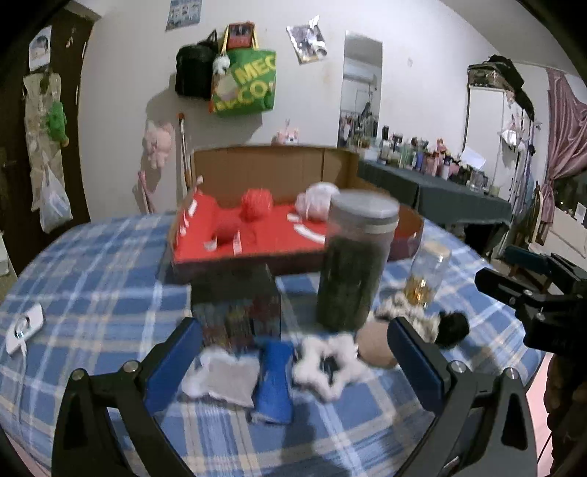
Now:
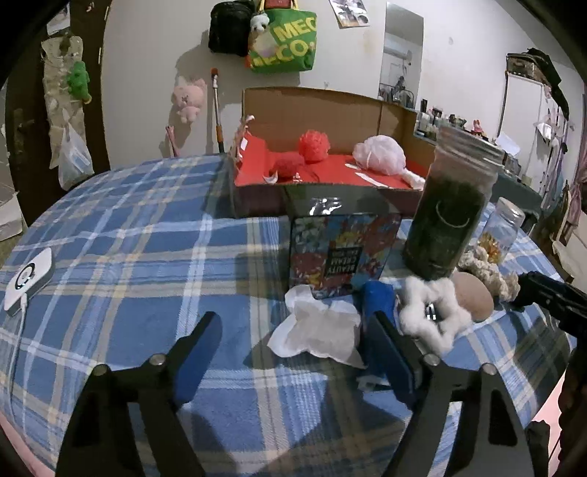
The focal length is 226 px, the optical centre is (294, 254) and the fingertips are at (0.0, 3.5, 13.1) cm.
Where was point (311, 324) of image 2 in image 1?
[213, 375]
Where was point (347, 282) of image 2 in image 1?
[251, 341]
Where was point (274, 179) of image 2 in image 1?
[214, 244]
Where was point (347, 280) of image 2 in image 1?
[251, 340]
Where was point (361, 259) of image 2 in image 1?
[255, 326]
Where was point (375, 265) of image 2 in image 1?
[271, 328]
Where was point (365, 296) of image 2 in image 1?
[265, 352]
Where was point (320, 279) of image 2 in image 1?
[227, 341]
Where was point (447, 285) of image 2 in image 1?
[343, 340]
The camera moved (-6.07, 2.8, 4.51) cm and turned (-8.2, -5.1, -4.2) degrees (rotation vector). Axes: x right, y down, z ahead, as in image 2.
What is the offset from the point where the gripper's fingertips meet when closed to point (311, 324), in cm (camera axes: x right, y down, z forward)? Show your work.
Same point in image 1: (213, 375)
Lens distortion: too large to triangulate
Estimated depth ≈ 12.2 cm
Right of the camera = (x - centre x) * depth / focal length = (311 - 294) * 12.2 / 226 = 0.9 cm
Down from the camera = (y - centre y) * depth / focal length = (324 - 254) * 12.2 / 226 = 3.8 cm
From the fingertips = (right, down, depth) - fingertips = (0.9, 3.8, 12.2) - (0.0, 3.5, 13.1) = (0.9, 0.3, -0.9) cm
Would the fingertips close on that exact spot? yes
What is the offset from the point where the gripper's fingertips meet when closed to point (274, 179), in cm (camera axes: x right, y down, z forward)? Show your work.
Same point in image 1: (214, 244)
Lens distortion: too large to triangulate
Estimated depth ≈ 27.6 cm
Right of the camera ≈ -2.4 cm
Down from the camera ≈ -9.6 cm
From the fingertips = (right, down, depth) - fingertips = (-2.4, -9.6, 27.6) - (0.0, 3.5, 13.1) = (-2.4, -13.1, 14.5) cm
Would the fingertips close on that exact spot? no
